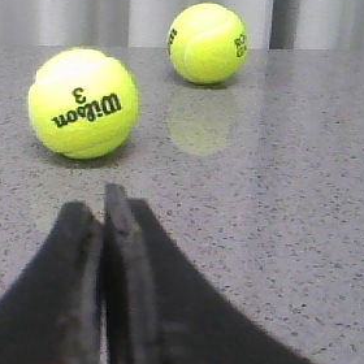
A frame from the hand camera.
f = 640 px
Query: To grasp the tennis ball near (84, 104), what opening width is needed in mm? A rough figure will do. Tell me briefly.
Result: Maybe 66 mm.
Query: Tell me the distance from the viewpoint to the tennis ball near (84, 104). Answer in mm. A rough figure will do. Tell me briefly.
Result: Roughly 366 mm.
